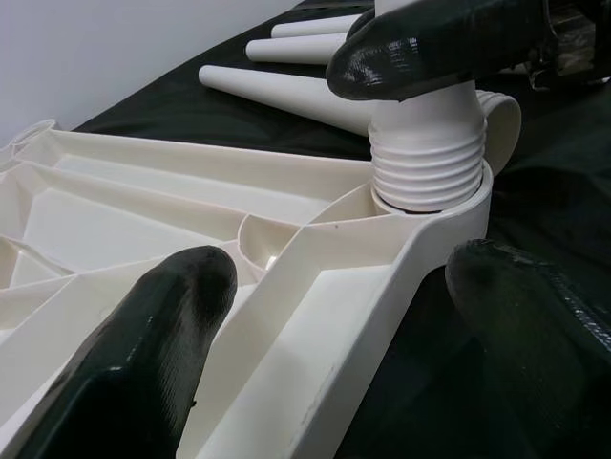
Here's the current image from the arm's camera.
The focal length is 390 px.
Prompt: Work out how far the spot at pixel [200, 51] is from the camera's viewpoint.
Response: 580 millimeters

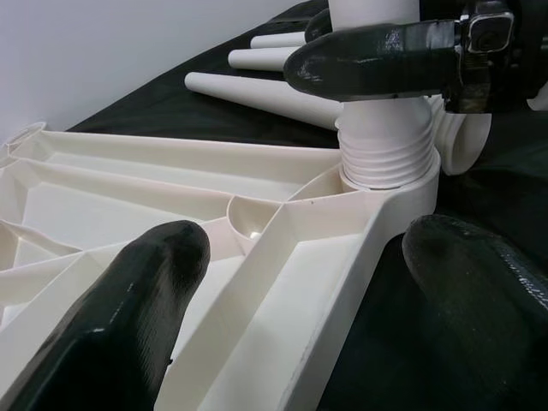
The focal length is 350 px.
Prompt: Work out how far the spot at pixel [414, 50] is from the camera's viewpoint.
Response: 124 millimeters

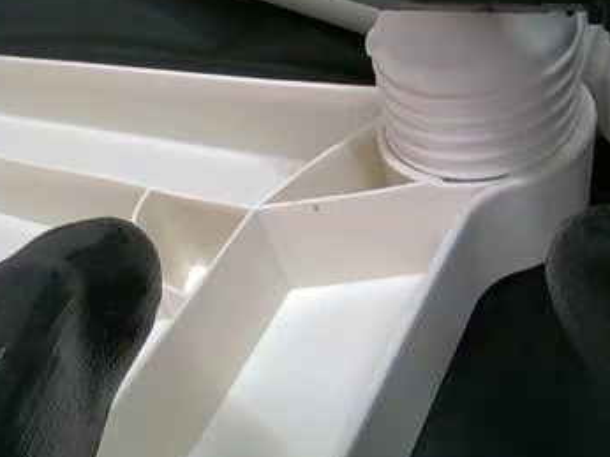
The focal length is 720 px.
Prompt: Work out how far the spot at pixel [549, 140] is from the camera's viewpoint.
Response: 164 millimeters

